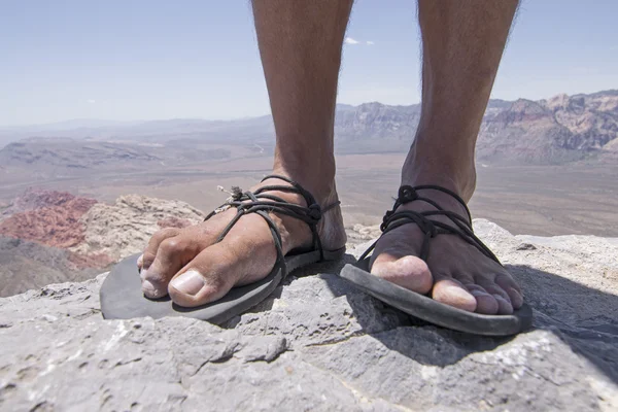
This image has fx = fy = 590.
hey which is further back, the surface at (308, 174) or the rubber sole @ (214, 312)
The surface at (308, 174)
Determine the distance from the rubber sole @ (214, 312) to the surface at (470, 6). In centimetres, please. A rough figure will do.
Approximately 42 centimetres
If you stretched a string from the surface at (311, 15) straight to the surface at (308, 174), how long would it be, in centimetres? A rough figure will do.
Approximately 19 centimetres
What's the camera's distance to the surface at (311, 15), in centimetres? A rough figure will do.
Approximately 69 centimetres
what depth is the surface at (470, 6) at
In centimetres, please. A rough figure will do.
Approximately 63 centimetres
